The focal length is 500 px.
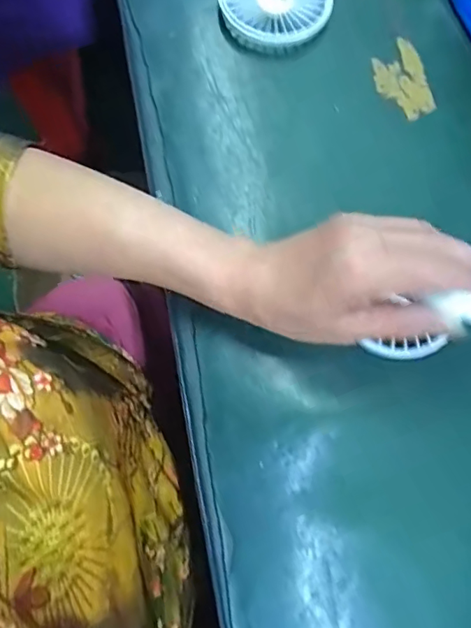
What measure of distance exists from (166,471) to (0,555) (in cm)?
18.8

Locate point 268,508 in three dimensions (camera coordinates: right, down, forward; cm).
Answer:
(2.0, 11.7, 32.7)

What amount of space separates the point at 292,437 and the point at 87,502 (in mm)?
139

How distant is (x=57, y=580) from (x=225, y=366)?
15.8 centimetres

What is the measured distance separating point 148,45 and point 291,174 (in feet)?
0.509

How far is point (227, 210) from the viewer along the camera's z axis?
14.16 inches

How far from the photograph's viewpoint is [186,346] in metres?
0.341

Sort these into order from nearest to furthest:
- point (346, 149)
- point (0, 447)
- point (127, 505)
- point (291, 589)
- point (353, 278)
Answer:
point (0, 447), point (353, 278), point (127, 505), point (291, 589), point (346, 149)

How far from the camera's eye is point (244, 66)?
381 millimetres

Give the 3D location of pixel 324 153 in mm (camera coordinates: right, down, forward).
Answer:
(68, -123, 373)

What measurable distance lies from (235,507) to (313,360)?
0.104 m

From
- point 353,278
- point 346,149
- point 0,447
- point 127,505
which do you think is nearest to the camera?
point 0,447

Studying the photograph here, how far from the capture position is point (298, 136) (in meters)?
0.374

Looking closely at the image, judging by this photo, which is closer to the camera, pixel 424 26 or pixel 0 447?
pixel 0 447

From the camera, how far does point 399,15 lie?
39.6 centimetres

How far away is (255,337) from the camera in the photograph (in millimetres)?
347

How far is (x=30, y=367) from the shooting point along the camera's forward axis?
0.783 feet

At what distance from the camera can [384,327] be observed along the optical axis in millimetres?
269

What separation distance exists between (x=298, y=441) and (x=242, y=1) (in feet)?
1.107

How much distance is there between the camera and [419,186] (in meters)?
0.370

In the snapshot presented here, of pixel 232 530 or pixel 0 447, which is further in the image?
pixel 232 530

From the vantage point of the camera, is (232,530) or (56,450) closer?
(56,450)

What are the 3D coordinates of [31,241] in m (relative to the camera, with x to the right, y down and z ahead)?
(-0.134, -0.048, 0.316)
